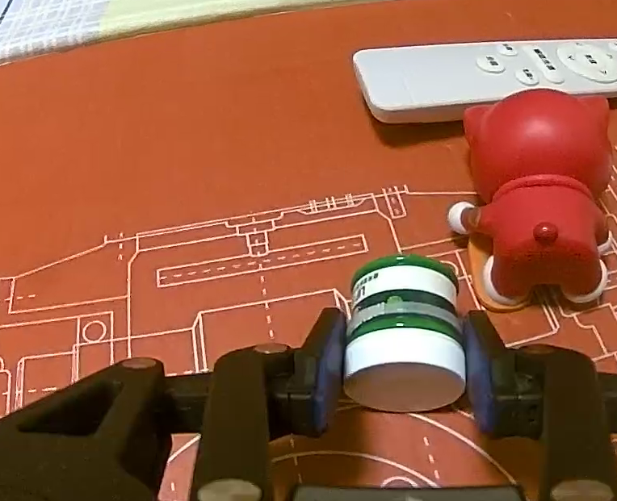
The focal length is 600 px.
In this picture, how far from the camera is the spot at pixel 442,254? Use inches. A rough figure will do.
Approx. 7 inches.

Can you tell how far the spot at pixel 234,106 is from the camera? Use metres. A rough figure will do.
Approx. 0.24 metres.

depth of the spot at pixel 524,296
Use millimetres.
Approx. 173 millimetres.

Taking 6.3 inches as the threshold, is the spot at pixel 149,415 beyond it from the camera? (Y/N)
N.

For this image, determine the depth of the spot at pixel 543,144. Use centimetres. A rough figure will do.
Approx. 16 centimetres.

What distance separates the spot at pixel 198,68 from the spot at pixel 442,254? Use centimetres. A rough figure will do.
Approx. 14 centimetres.

